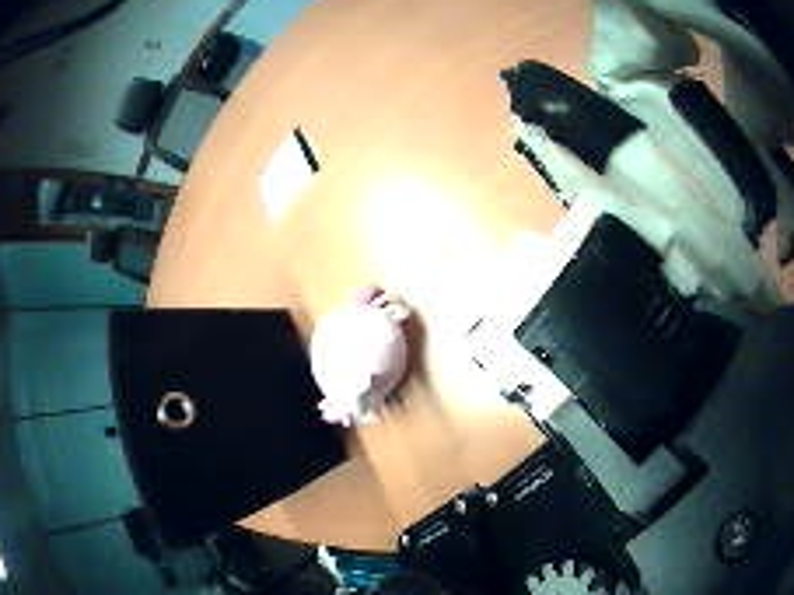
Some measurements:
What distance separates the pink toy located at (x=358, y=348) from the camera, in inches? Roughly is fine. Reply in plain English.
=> From where the picture was taken, the pink toy located at (x=358, y=348) is about 10 inches away.
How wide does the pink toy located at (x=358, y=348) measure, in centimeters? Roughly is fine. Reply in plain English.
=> A grasp on the pink toy located at (x=358, y=348) requires a jaw opening of about 10 centimeters.
